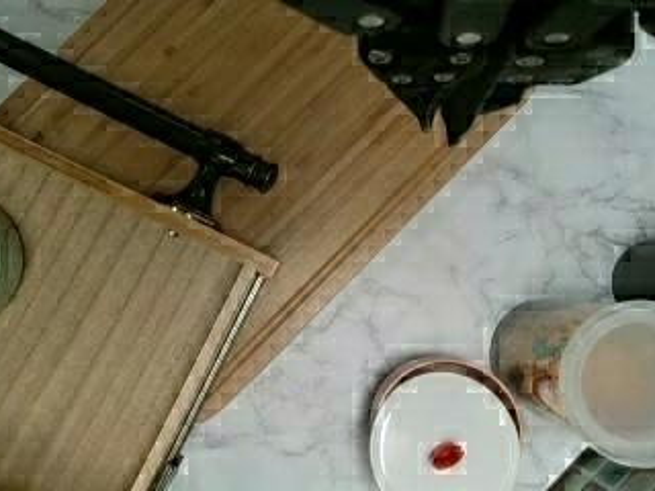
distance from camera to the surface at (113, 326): 48.4 cm
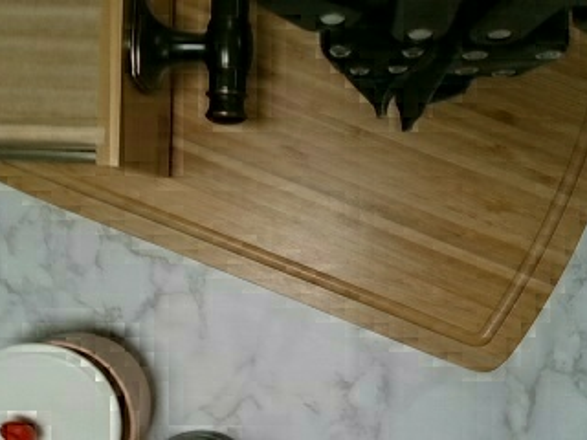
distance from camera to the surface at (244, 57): 32.6 cm
